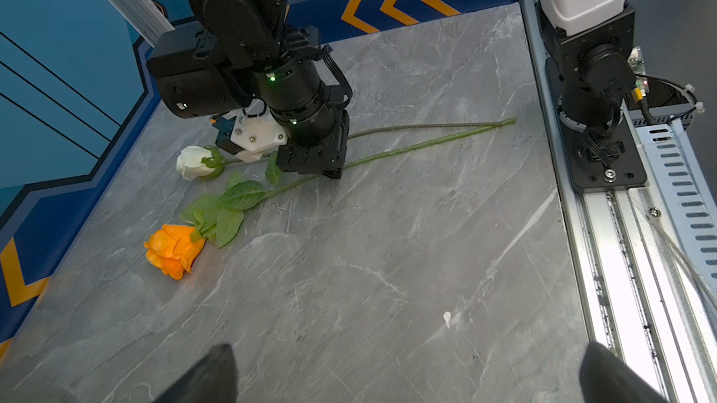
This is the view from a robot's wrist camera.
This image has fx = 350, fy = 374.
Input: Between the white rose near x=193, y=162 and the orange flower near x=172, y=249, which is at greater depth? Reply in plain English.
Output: The white rose lies farther out.
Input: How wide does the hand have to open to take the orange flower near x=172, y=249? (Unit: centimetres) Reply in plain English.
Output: It's about 6.0 cm across.
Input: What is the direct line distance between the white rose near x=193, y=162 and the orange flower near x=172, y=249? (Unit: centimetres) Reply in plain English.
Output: That's roughly 12.5 cm.
